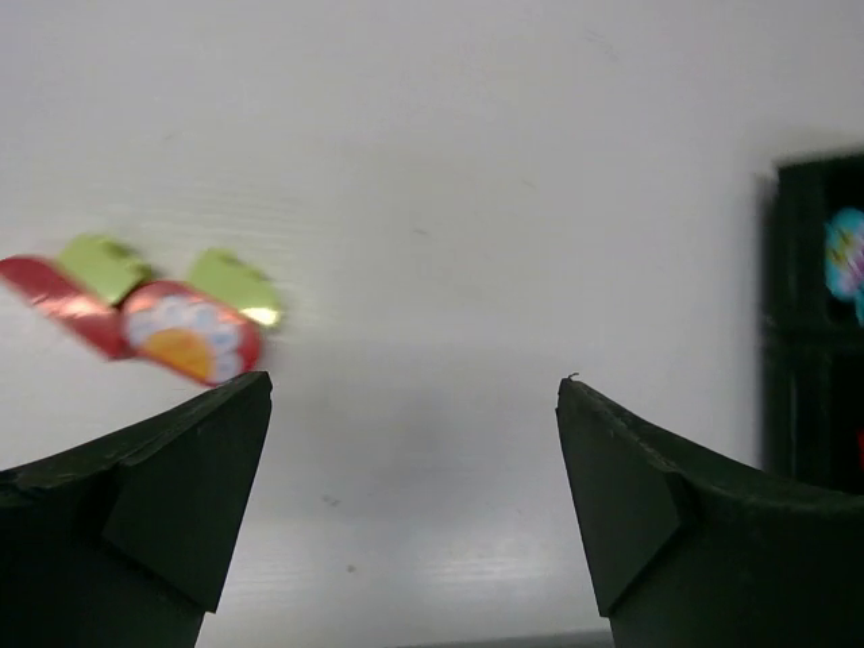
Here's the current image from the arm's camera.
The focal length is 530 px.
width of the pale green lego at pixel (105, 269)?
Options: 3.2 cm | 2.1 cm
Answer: 3.2 cm
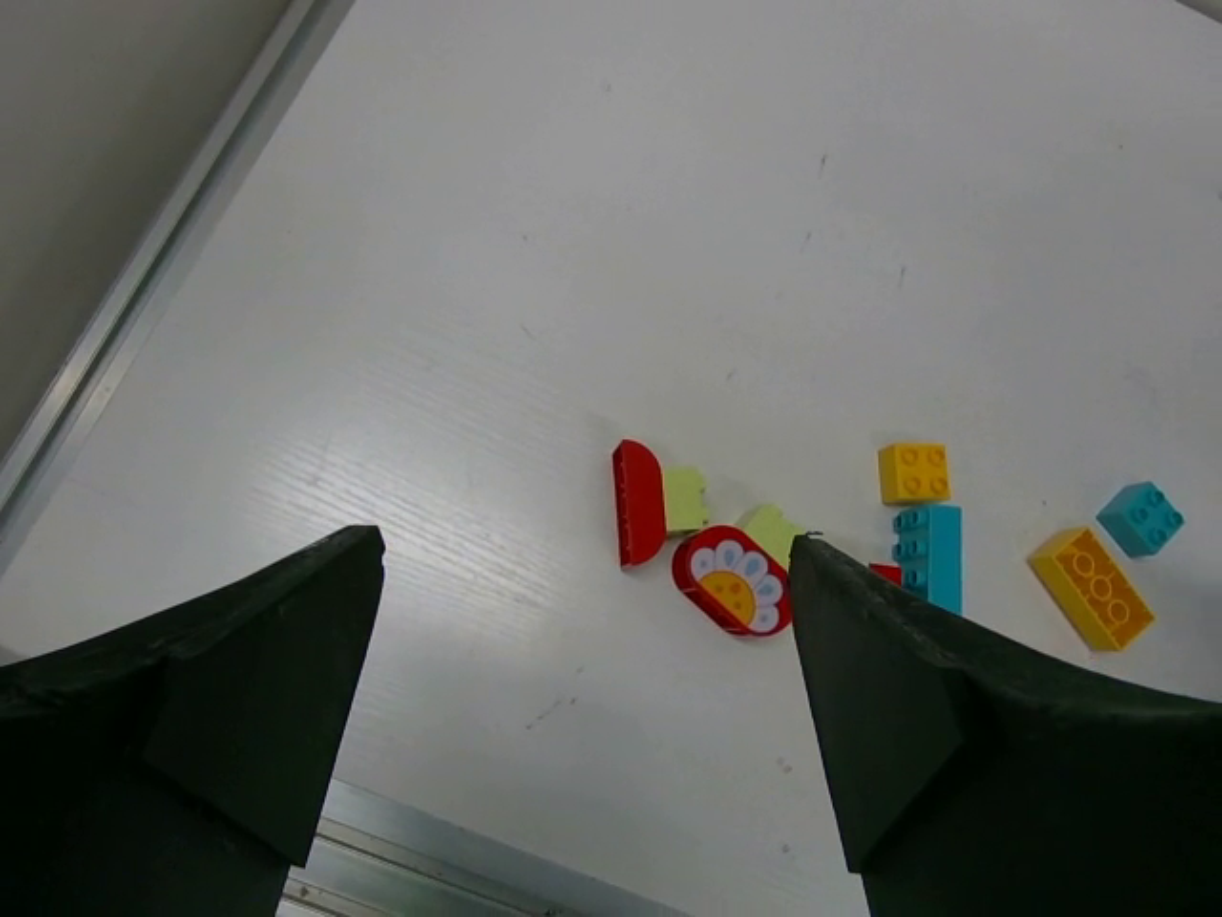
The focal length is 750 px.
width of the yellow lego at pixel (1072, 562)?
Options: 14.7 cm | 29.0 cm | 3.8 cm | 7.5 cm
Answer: 3.8 cm
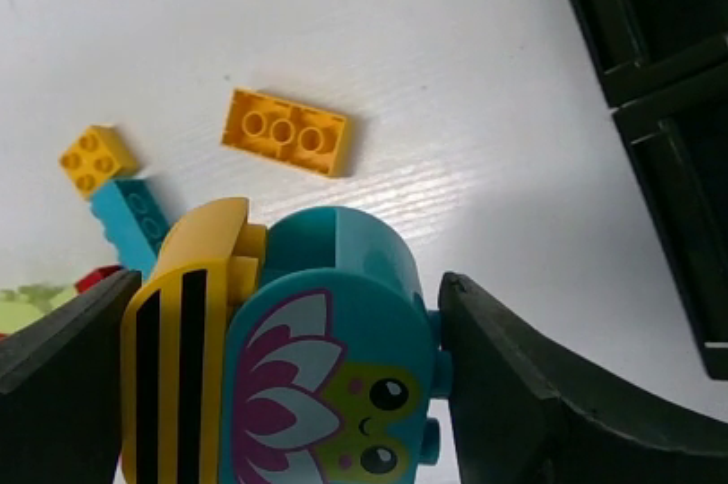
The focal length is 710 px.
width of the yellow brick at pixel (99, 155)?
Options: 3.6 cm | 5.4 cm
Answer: 3.6 cm
